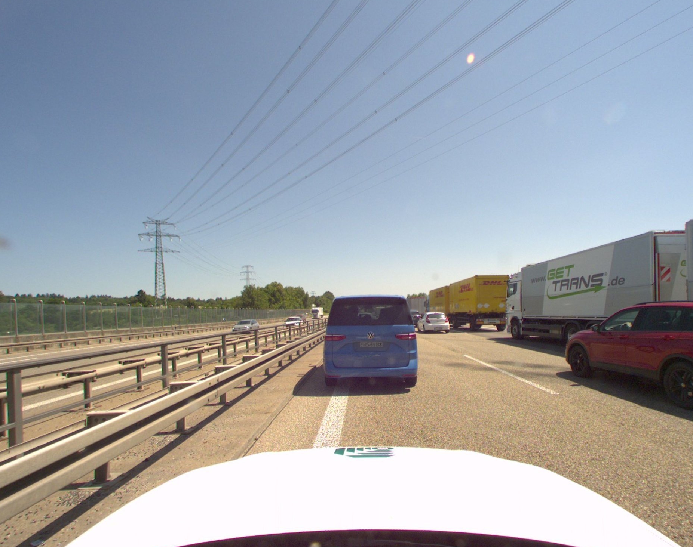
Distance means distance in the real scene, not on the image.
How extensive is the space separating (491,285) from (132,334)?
3309 cm

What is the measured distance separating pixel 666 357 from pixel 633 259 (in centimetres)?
647

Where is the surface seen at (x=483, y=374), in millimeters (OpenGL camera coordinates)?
(3202, -2344, -8174)

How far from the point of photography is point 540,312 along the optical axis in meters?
16.0

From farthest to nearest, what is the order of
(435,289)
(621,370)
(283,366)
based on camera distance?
(435,289)
(283,366)
(621,370)

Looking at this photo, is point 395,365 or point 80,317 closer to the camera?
point 395,365

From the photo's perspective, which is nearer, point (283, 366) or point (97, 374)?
point (97, 374)

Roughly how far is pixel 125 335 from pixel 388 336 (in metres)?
35.3

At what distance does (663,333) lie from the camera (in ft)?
18.6

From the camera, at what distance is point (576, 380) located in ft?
24.3

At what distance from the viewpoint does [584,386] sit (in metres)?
6.70

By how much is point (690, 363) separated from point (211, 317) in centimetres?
5853

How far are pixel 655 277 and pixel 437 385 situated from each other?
733 centimetres

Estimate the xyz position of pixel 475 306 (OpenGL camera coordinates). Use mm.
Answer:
(9327, -2381, -25650)

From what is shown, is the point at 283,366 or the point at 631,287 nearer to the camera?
the point at 283,366

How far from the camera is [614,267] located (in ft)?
37.3

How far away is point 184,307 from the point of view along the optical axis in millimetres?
49379

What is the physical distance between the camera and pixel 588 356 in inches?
294

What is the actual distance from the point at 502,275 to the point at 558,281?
11.7 m

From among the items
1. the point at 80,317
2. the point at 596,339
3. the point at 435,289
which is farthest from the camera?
the point at 435,289

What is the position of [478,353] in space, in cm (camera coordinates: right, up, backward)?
(470, -281, -1250)

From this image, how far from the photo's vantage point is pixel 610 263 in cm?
1163

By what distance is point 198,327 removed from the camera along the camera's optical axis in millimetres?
51988
